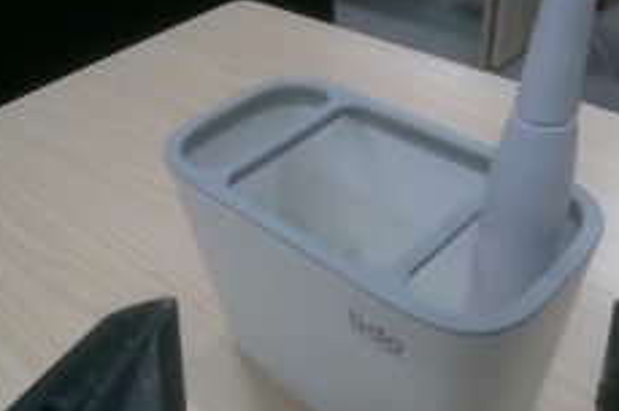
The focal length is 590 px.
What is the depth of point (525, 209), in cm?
15.8
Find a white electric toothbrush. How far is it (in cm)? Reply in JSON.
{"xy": [523, 217], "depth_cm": 16.0}
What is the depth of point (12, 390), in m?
0.286
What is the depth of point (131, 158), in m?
0.414
